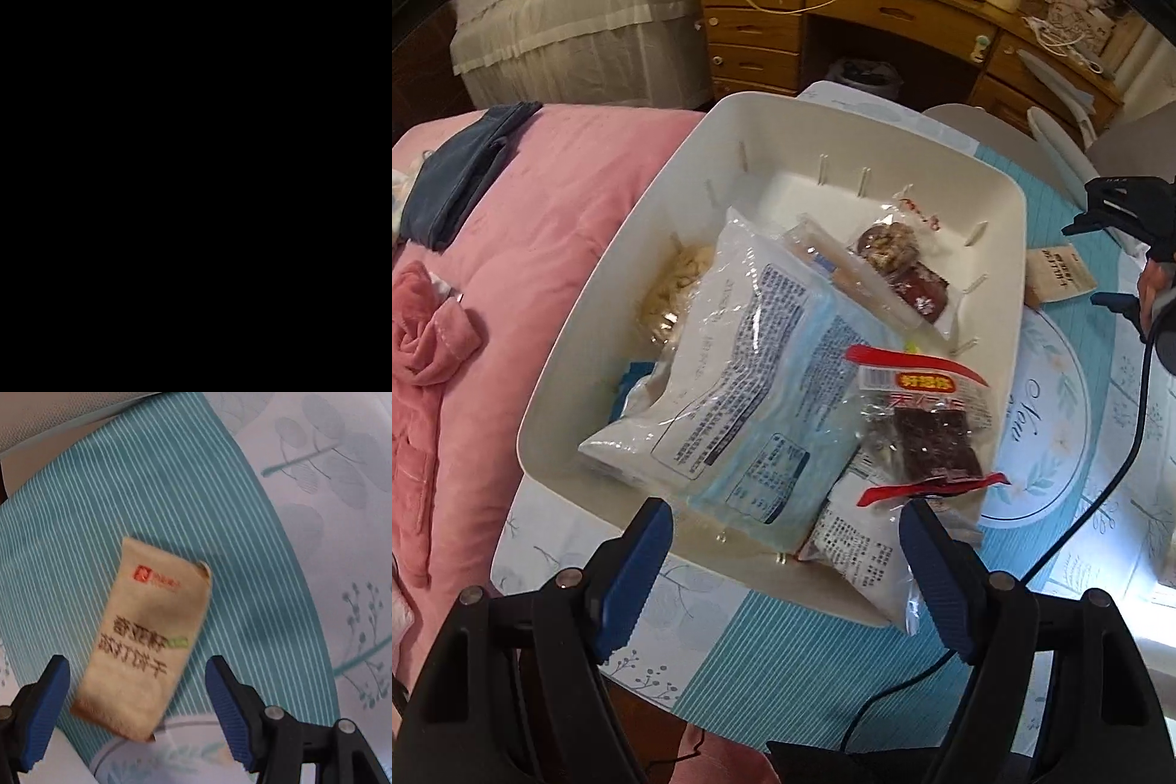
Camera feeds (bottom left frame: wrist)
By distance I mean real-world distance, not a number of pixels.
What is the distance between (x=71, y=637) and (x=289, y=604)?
14.3 centimetres

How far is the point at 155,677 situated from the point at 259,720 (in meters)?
0.082

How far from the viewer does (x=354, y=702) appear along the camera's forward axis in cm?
14.3

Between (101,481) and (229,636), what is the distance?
0.130 meters

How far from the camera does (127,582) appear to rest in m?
0.149

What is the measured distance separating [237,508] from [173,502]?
39 mm

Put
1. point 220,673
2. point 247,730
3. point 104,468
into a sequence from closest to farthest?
point 247,730
point 220,673
point 104,468

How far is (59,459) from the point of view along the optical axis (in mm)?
165

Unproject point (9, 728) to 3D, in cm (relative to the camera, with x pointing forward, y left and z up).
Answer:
(5.8, 5.5, -4.4)

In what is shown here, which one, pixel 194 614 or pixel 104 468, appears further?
pixel 104 468

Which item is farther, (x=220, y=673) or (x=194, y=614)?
(x=194, y=614)

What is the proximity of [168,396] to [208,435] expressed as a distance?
0.044 m

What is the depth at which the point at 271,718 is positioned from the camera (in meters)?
0.078

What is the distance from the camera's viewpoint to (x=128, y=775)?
16.4 cm

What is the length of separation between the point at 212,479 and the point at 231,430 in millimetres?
38

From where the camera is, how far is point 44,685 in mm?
83

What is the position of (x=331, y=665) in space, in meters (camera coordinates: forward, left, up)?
(0.146, -0.086, -0.046)

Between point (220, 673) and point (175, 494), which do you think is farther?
point (175, 494)

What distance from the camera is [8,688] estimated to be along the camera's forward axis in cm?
17.9

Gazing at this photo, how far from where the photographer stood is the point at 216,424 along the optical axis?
0.152 meters

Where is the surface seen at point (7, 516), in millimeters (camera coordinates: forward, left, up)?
(175, 153, 61)

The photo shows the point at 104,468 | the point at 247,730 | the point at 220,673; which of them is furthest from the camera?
the point at 104,468

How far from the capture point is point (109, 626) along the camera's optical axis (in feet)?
0.493
